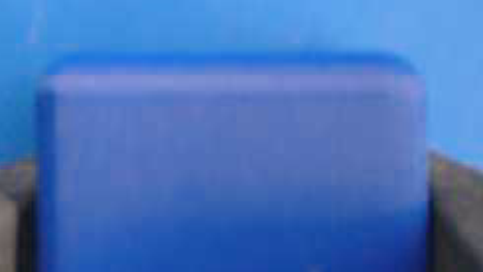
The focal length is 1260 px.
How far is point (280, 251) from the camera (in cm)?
13.2
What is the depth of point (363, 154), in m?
0.132
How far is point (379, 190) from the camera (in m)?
0.132
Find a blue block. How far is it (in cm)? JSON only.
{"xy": [233, 205], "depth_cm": 13.1}
